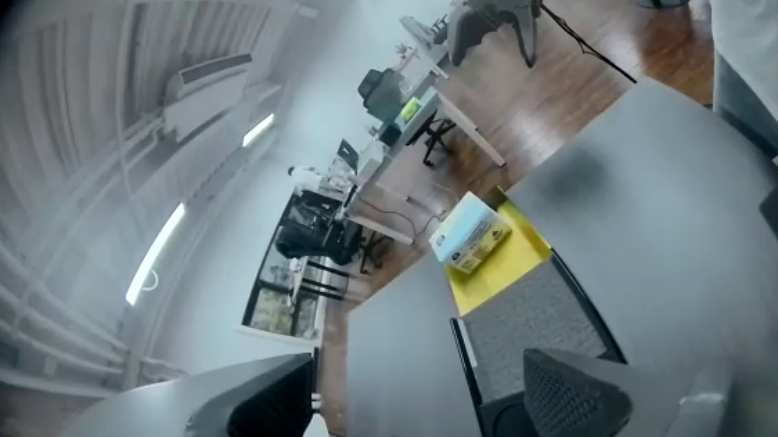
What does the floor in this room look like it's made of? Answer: It looks like wood.
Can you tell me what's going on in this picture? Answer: It's a tilted, wide-angle view of a workspace with desks and office chairs, with a box on a yellow surface on a grey table and dark gripper fingers at the bottom edge.
3 inches wide hole, the object at pixel column 467, row 233 pass or not Answer: nope
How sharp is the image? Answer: Rather soft and slightly blurry.
